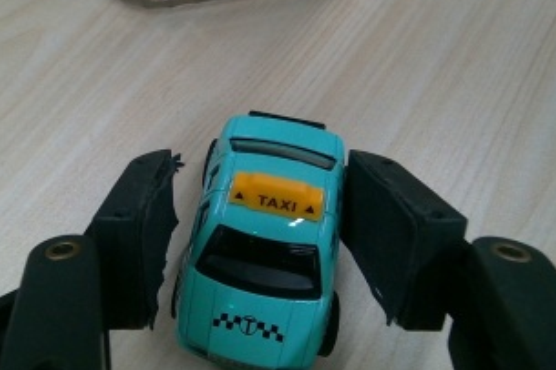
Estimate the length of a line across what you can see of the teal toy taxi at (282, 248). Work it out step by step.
Actual size ≈ 3.1 cm
Edges: (193, 230), (336, 259)
Apparent size = √((336 − 193)² + (259 − 230)²) = 146 px
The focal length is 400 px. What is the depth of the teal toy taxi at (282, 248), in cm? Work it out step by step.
Distance from the camera = focal length × actual size ÷ apparent size = 400 × 3.1 ÷ 146 = 8.5 cm
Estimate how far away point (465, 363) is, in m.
0.067
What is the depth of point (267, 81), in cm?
14.4
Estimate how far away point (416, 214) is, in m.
0.070
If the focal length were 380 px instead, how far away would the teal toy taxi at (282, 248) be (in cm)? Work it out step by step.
Distance from the camera = focal length × actual size ÷ apparent size = 380 × 3.1 ÷ 146 = 8.1 cm
